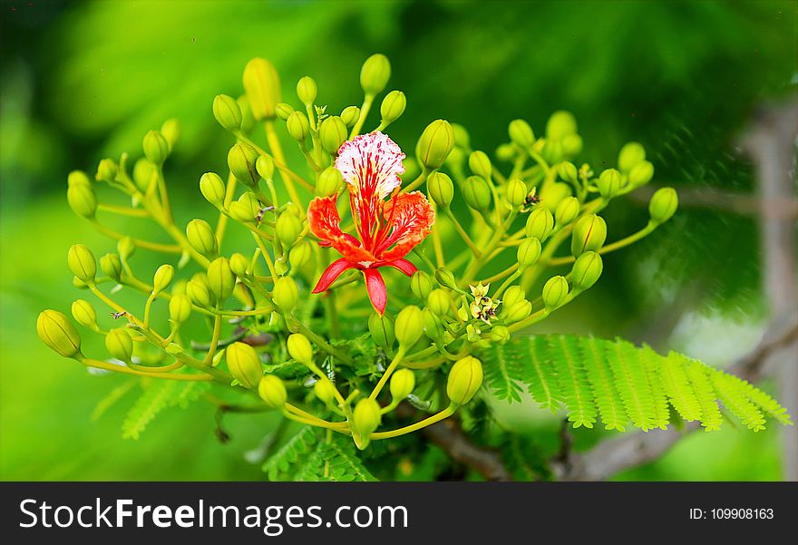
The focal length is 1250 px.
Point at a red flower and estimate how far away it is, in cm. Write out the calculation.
Position in the image: (371, 216)
Edges: (374, 308), (376, 131)
Size in the image = √((376 − 374)² + (308 − 131)²) = 177 px
Actual size ≈ 8.6 cm
Depth = focal length × actual size ÷ size in the image = 1250 × 8.6 ÷ 177 = 60.7 cm
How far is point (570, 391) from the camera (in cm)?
66.4
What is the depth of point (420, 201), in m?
0.603
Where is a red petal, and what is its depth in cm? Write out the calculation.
Position in the image: (406, 224)
Edges: (388, 260), (422, 193)
Size in the image = √((422 − 388)² + (260 − 193)²) = 75 px
Actual size ≈ 3.6 cm
Depth = focal length × actual size ÷ size in the image = 1250 × 3.6 ÷ 75 = 60.0 cm
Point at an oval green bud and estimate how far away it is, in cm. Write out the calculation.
Position in the image: (261, 88)
Edges: (257, 57), (265, 118)
Size in the image = √((265 − 257)² + (118 − 57)²) = 62 px
Actual size ≈ 3.4 cm
Depth = focal length × actual size ÷ size in the image = 1250 × 3.4 ÷ 62 = 68.5 cm
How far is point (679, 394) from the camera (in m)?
0.663
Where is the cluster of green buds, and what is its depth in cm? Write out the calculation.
Position in the image: (299, 236)
Edges: (41, 317), (676, 209)
Size in the image = √((676 − 41)² + (317 − 209)²) = 644 px
Actual size ≈ 32.4 cm
Depth = focal length × actual size ÷ size in the image = 1250 × 32.4 ÷ 644 = 62.9 cm
